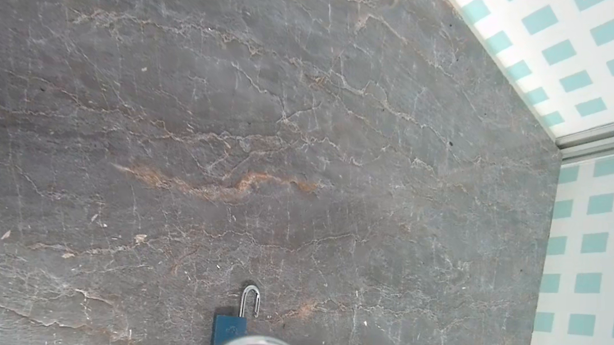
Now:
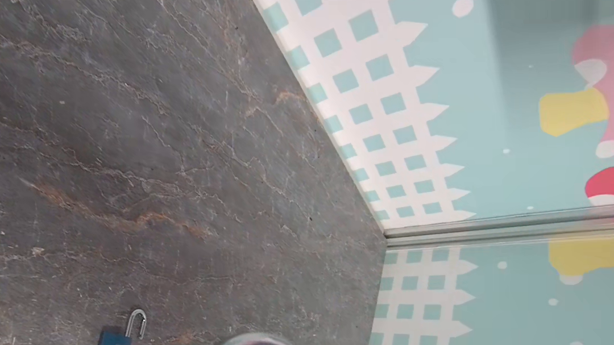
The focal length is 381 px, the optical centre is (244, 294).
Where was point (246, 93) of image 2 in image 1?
[354, 0]
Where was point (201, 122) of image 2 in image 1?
[301, 52]
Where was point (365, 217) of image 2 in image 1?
[527, 127]
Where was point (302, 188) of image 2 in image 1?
[437, 107]
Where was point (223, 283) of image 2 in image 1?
[344, 242]
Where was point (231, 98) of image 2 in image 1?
[336, 11]
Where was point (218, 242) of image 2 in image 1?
[335, 195]
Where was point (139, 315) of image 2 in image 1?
[252, 291]
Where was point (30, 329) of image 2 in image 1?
[143, 320]
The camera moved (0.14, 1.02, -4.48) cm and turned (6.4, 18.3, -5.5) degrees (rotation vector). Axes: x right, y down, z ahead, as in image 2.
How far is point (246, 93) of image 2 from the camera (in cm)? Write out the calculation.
In image 1: (354, 0)
Lens distortion: small, but non-square pixels can throw off triangulation
Depth by eye ≈ 44.4 cm
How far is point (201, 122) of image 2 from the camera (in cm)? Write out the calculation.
In image 1: (301, 52)
Lens distortion: small, but non-square pixels can throw off triangulation
Depth by eye ≈ 38.9 cm
